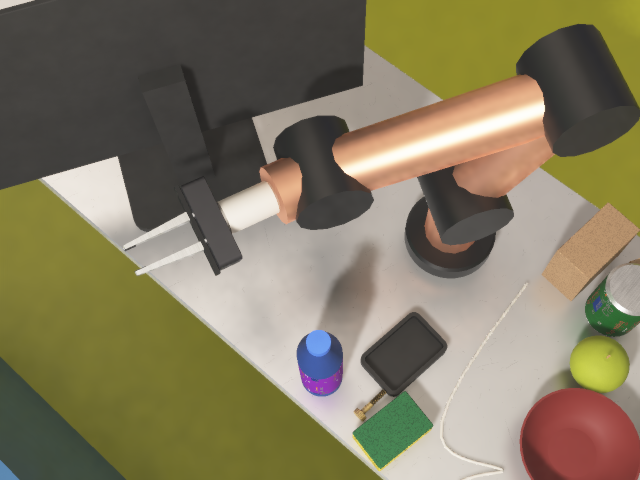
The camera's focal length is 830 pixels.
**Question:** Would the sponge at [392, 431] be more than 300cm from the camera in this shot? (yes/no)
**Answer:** No.

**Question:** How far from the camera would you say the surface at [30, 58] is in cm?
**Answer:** ~94.5cm.

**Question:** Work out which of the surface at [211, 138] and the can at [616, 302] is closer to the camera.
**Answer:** The can at [616, 302].

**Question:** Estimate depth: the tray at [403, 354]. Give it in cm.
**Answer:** ~117.4cm.

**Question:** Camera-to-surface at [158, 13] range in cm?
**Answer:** ~94.4cm.

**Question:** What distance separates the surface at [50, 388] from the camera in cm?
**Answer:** ~190.0cm.

